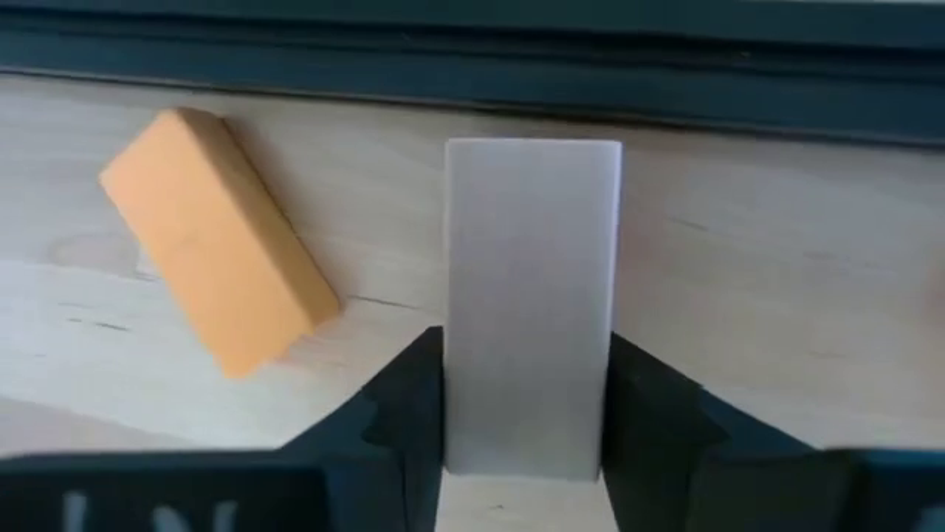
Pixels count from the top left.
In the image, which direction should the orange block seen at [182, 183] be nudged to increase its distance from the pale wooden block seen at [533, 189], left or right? Left.
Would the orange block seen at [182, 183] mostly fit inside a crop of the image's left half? Yes.
